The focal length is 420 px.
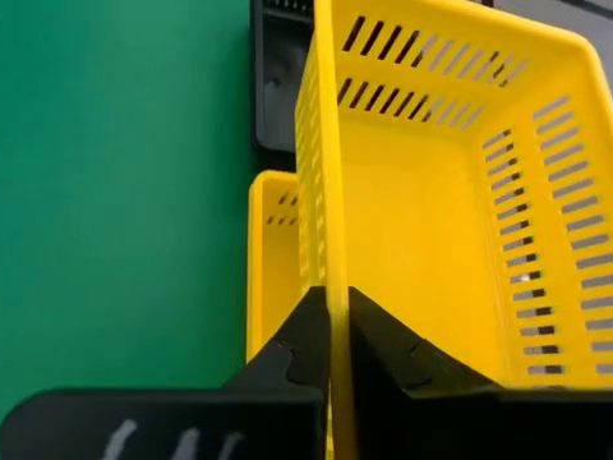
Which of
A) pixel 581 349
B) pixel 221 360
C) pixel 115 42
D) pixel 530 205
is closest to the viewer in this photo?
pixel 581 349

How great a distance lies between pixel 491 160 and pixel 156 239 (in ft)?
0.614

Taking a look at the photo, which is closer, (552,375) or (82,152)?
(552,375)

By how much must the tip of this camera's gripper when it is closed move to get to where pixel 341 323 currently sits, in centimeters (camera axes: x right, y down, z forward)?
(0.1, 0.1, -2.1)

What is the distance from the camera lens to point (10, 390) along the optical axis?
0.200m

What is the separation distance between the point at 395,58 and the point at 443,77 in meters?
0.024

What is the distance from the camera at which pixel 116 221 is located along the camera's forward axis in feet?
0.791

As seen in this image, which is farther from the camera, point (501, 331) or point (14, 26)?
point (14, 26)

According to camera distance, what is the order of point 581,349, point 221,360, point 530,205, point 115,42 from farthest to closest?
point 115,42
point 221,360
point 530,205
point 581,349

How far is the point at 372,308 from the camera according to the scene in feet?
0.297

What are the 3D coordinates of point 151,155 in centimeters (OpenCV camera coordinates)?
(-9.9, -4.7, 26.0)

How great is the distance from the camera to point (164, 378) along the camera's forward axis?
0.745 ft

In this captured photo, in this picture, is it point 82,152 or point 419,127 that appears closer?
point 419,127

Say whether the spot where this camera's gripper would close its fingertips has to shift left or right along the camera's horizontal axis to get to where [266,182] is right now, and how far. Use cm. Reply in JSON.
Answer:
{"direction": "left", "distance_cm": 2.7}

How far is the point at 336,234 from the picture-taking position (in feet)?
0.330

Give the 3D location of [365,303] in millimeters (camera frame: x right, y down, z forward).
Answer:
(13, 17, 94)

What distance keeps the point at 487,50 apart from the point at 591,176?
0.204 feet

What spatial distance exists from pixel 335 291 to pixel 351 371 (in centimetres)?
1.7

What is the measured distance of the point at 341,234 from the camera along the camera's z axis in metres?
0.101

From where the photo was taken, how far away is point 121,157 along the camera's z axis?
0.252 m

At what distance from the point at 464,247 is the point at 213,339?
14.8 centimetres

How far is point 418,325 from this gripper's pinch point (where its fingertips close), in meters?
0.075

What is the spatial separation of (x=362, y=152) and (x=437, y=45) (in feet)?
0.167

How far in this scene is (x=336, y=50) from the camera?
0.516ft

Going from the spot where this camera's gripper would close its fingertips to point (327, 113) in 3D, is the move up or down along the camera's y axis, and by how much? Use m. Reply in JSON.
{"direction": "up", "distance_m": 0.051}

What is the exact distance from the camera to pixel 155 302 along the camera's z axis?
23.7cm

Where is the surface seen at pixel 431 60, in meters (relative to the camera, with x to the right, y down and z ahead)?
(0.049, -0.067, 0.165)
